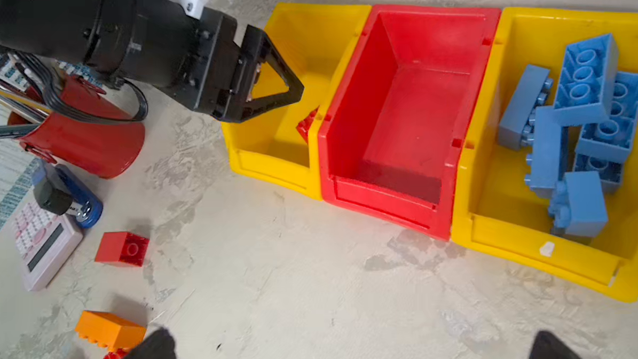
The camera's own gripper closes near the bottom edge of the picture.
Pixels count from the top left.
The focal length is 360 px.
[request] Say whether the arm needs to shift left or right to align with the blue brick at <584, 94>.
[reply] right
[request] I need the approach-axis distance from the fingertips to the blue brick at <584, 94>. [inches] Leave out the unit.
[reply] 7.7
